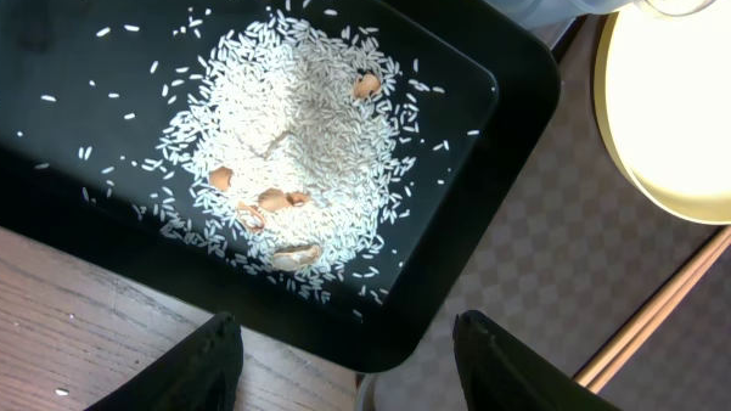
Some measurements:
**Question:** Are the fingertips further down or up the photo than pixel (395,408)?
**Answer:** up

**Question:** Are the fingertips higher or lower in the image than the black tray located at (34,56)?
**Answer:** lower

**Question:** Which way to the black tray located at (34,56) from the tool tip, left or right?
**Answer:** left

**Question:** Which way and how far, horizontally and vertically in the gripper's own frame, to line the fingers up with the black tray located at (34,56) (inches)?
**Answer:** 5.9 in to the left; 1.9 in up

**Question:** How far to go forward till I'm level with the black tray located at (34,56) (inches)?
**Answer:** 5.0 in

